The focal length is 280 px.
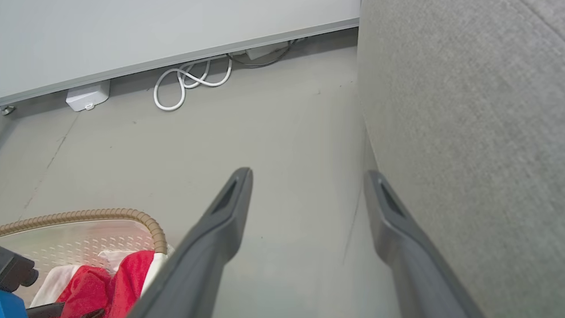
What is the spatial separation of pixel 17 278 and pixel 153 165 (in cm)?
32.8

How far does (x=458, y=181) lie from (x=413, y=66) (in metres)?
0.089

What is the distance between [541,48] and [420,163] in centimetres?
9.4

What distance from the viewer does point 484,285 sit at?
0.117m

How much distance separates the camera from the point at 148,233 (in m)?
0.339

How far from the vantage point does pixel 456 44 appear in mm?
142

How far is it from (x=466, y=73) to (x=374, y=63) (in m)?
0.148

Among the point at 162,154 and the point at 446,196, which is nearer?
the point at 446,196

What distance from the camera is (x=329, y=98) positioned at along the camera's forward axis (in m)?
0.589

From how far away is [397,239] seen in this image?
7.3cm

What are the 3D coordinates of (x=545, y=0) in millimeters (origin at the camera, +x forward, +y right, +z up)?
(105, 112, 68)

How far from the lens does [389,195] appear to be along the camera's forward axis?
3.58 inches

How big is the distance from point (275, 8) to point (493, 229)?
0.594 metres

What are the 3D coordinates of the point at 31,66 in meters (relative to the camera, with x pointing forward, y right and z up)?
(0.655, -0.561, 0.207)

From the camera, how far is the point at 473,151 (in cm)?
12.4

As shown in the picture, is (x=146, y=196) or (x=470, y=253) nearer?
(x=470, y=253)

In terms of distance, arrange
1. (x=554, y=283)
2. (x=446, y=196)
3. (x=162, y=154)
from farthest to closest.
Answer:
(x=162, y=154) → (x=446, y=196) → (x=554, y=283)

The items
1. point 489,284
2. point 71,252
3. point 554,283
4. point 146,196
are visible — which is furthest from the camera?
point 146,196

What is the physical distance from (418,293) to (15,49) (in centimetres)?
86.2

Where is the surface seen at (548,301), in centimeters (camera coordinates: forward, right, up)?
(8.4, 9.2, -5.0)

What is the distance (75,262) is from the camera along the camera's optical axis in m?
0.399

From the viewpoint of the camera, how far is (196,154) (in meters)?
0.572

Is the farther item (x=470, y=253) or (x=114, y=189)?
(x=114, y=189)
